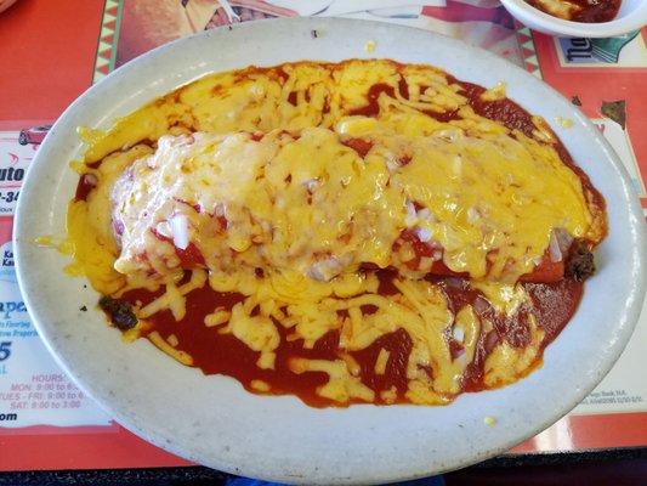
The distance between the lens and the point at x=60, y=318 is 40.8 cm.
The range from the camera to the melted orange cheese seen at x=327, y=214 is 41.0 cm.
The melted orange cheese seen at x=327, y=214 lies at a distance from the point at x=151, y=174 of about 8.7 cm.
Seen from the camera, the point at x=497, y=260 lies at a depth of 41.8 cm.
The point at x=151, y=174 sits 42.2 cm from the camera.
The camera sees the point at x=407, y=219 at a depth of 41.4 cm.
